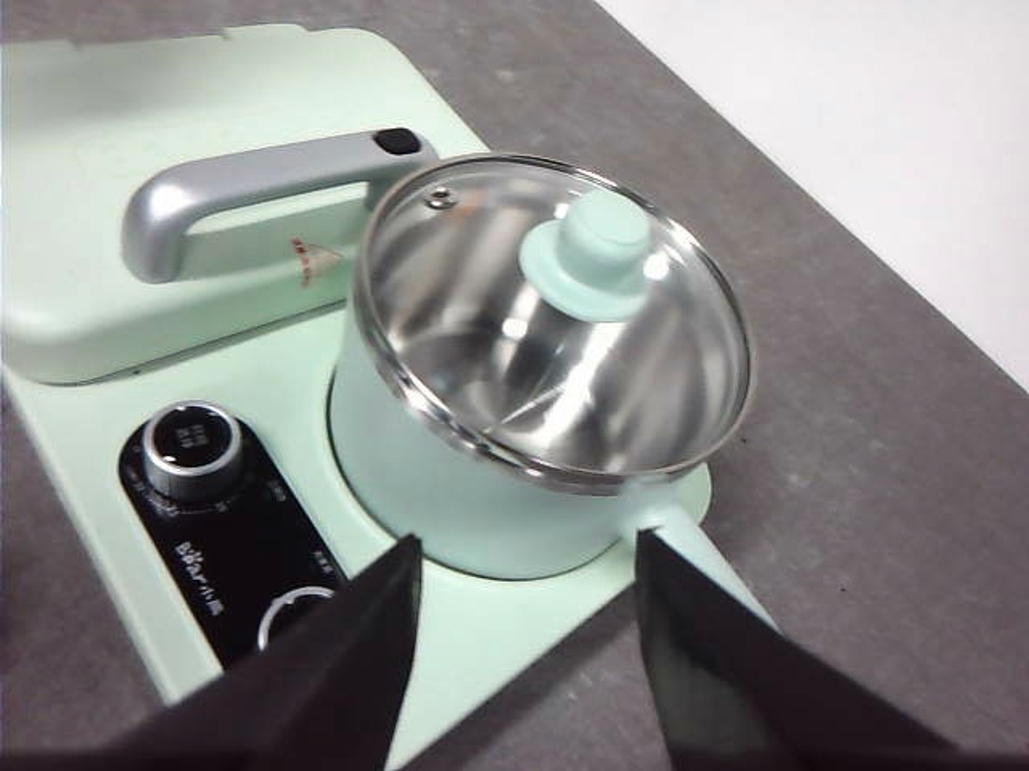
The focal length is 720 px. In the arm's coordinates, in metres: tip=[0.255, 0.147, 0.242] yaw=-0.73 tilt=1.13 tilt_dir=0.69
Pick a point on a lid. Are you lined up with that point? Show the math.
Lid: at (555, 344)
Where the gripper would land, going straight down: below the picture
Error right in the picture ≈ 0.036 m
Error up in the picture ≈ 0.140 m
Picture right, in the arm's axes = (cos(yaw), sin(yaw)) = (cos(-0.73), sin(-0.73)) = (0.745, -0.667)
Picture up, in the arm's axes = (-sin(yaw), cos(yaw)) = (0.667, 0.745)
Move = error right × picture right + error up × picture up = 0.036 × (0.745, -0.667) + 0.140 × (0.667, 0.745) = (0.120, 0.080) m
Goal = tip + move = (0.255, 0.147) + (0.120, 0.080) = (0.375, 0.227) m
Length of the move = √(0.120² + 0.080²) = 0.144 m
Lined up (within 0.02 m)? 0.144 ≥ 0.02, so no
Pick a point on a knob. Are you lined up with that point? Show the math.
Knob: at (590, 248)
Where the gripper would land, going straight down: below the picture
Error right in the picture ≈ 0.031 m
Error up in the picture ≈ 0.135 m
Picture right, in the arm's axes = (cos(yaw), sin(yaw)) = (cos(-0.73), sin(-0.73)) = (0.745, -0.667)
Picture up, in the arm's axes = (-sin(yaw), cos(yaw)) = (0.667, 0.745)
Move = error right × picture right + error up × picture up = 0.031 × (0.745, -0.667) + 0.135 × (0.667, 0.745) = (0.113, 0.080) m
Goal = tip + move = (0.255, 0.147) + (0.113, 0.080) = (0.368, 0.227) m
Length of the move = √(0.113² + 0.080²) = 0.138 m
Lined up (within 0.02 m)? 0.138 ≥ 0.02, so no
